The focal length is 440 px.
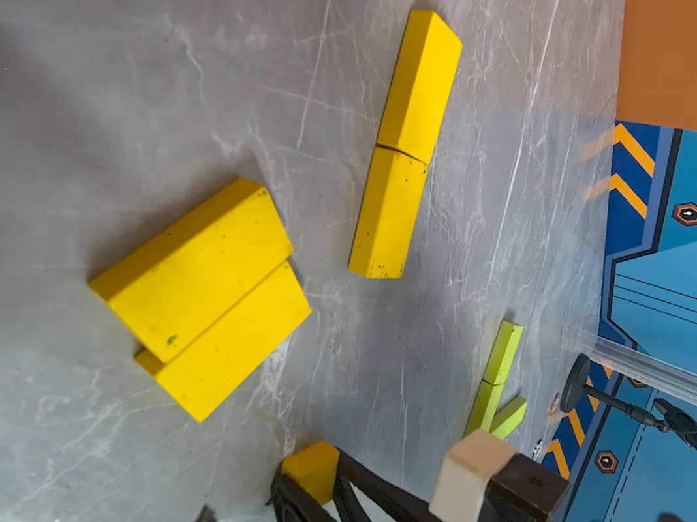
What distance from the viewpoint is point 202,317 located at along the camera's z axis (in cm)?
16.4

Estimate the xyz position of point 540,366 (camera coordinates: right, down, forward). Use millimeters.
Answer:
(269, 139, 569)

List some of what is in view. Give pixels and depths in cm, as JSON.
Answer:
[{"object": "paired yellow blocks", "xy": [200, 294], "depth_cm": 16.1}]

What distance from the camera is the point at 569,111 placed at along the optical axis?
39.0 cm

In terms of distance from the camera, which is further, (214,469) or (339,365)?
(339,365)

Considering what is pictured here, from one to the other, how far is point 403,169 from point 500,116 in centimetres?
12.6

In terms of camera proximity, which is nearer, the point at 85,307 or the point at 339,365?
the point at 85,307

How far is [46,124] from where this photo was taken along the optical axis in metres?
0.135

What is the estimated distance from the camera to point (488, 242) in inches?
13.43

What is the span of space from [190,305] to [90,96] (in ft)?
0.203

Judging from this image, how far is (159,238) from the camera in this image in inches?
6.27

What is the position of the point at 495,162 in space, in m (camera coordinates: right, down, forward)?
(0.109, -0.068, 0.313)

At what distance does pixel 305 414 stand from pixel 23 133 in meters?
0.161

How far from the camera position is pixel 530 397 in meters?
0.576

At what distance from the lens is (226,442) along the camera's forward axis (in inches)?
8.12

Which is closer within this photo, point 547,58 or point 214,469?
point 214,469

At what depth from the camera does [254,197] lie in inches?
6.51

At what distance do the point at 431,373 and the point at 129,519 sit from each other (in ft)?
0.690
